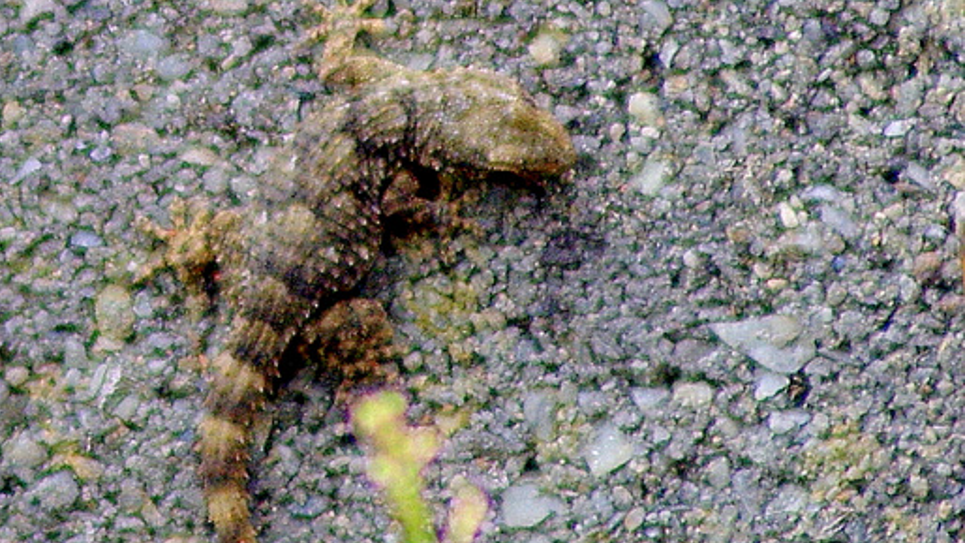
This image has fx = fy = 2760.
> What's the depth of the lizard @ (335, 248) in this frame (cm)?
Maybe 44.4 centimeters.
